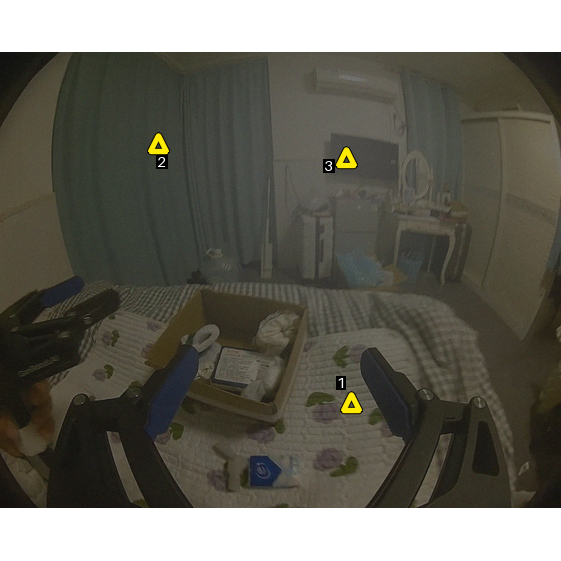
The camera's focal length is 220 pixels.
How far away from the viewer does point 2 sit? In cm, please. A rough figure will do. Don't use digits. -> One hundred thirty-one centimetres
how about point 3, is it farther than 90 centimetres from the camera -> Yes
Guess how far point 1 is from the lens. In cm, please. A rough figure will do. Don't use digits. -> Thirty-two centimetres
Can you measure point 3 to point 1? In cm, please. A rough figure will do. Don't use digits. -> Two hundred ten centimetres
